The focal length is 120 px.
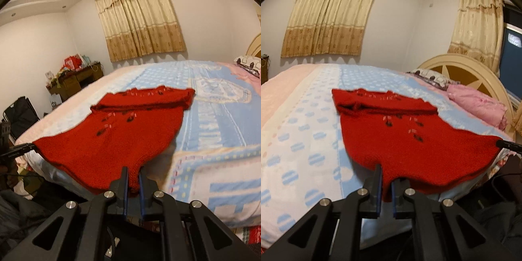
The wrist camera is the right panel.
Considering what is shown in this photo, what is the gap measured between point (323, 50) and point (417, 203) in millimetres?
2372

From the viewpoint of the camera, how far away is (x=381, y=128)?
0.302m

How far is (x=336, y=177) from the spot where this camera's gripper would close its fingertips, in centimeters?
8.7

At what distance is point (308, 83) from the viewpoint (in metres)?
0.498

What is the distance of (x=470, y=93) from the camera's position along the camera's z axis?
2.697ft

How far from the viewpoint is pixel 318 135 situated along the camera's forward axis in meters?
0.230

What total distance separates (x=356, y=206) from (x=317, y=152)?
6.88 inches

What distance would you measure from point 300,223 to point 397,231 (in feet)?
0.469

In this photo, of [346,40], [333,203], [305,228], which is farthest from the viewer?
[346,40]

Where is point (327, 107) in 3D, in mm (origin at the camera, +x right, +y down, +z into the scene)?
(-199, -76, 346)

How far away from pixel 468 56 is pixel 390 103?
141.4cm

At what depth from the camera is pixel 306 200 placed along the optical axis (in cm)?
11.4

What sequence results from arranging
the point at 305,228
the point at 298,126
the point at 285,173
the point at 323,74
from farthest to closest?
the point at 323,74 → the point at 298,126 → the point at 285,173 → the point at 305,228

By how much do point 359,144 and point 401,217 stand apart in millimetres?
181

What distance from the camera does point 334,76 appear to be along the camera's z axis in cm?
66.5

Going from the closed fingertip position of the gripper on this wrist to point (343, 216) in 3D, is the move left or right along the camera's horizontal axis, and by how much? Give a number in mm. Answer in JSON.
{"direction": "left", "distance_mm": 20}

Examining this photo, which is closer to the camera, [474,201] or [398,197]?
[398,197]

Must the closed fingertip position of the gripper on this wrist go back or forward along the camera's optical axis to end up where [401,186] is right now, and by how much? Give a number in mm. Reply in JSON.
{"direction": "back", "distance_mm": 42}

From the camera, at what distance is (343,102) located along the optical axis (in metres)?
0.341

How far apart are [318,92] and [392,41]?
227.7 cm

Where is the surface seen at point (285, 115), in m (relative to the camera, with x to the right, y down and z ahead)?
(-0.301, -0.049, 0.254)

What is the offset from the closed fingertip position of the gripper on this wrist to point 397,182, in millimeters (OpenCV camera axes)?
(11, -2, -38)

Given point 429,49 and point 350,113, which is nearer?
point 350,113

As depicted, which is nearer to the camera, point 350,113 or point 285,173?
point 285,173

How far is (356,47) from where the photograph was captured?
1.787 m

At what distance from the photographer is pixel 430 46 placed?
5.438 ft

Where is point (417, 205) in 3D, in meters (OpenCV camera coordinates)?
(0.016, 0.044, 0.062)
